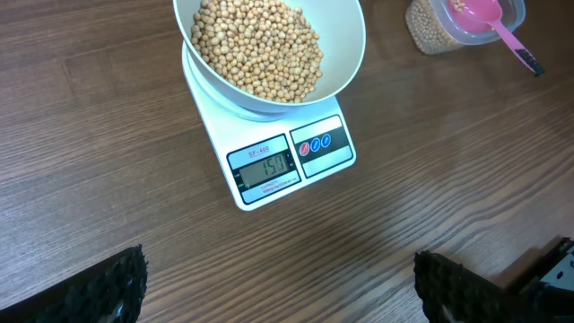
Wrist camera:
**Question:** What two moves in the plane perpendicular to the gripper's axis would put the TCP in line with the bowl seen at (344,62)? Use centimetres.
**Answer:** right 5.5 cm / up 3.6 cm

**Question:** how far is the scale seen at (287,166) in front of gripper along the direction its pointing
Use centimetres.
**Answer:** about 20.6 cm

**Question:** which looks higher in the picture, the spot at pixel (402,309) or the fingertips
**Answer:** the fingertips

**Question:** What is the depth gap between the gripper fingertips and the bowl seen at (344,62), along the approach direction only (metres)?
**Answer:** about 0.221 m

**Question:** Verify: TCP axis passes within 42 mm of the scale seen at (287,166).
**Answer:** no

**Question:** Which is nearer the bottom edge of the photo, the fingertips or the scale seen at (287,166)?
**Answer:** the fingertips

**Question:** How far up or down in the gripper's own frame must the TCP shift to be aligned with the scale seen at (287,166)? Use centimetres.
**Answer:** down 6.9 cm

